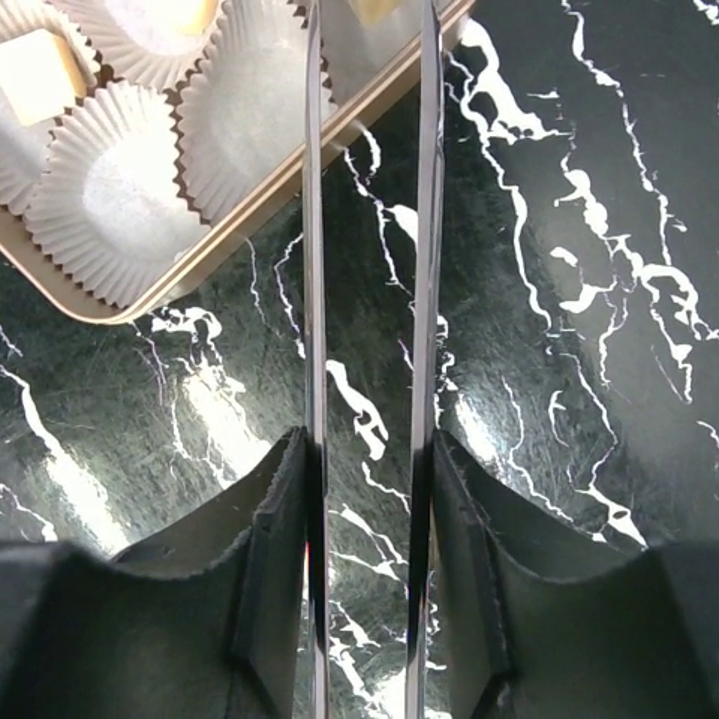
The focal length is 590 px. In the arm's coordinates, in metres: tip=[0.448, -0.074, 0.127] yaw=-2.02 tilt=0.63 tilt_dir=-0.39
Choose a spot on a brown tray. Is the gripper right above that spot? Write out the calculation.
Brown tray: pixel (397, 75)
Going straight down, the gripper lands at: (384, 348)
Error right in the image ≈ 0.007 m
Error up in the image ≈ 0.099 m
Image right, in the arm's axes = (cos(yaw), sin(yaw)) = (cos(-2.02), sin(-2.02)) = (-0.434, -0.901)
Image up, in the arm's axes = (-sin(yaw), cos(yaw)) = (0.901, -0.434)
Move = error right × image right + error up × image up = 0.007 × (-0.434, -0.901) + 0.099 × (0.901, -0.434) = (0.086, -0.049) m
New position = tip + move = (0.448, -0.074) + (0.086, -0.049) = (0.534, -0.123) m
Distance to move = √(0.086² + (-0.049)²) = 0.099 m
Lined up (within 0.02 m)? 0.099 ≥ 0.02, so no
